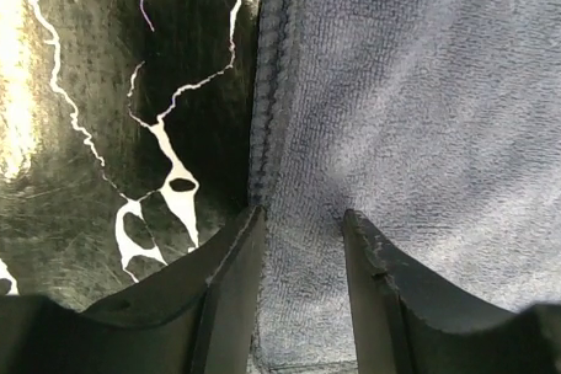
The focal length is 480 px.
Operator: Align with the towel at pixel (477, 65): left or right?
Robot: right
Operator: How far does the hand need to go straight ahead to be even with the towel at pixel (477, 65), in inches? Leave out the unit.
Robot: 1.5
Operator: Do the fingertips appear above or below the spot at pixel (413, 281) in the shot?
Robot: above
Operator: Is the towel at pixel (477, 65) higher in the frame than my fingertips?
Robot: yes
